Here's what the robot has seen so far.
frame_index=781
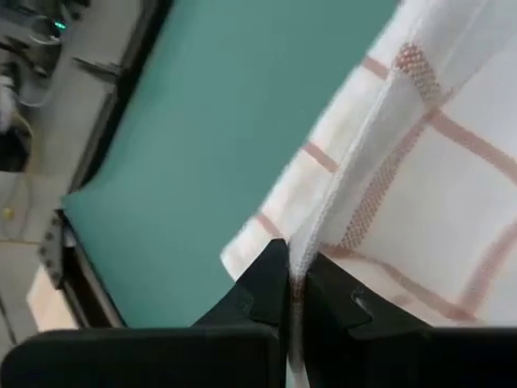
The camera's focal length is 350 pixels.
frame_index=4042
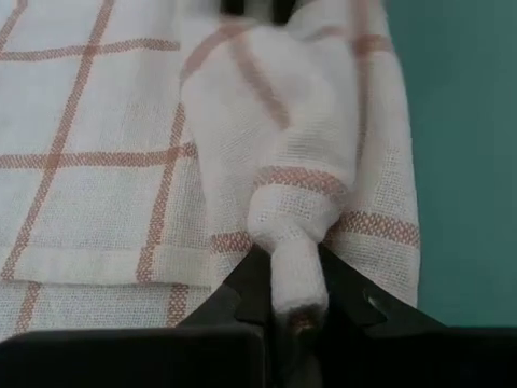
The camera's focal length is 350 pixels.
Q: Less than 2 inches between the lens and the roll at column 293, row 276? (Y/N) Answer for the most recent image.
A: N
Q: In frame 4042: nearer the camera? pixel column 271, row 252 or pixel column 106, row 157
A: pixel column 271, row 252
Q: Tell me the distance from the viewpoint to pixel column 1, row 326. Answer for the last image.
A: 5.3 inches
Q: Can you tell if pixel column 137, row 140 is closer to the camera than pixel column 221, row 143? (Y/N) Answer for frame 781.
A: N
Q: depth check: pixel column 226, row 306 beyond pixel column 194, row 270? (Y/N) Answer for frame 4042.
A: N
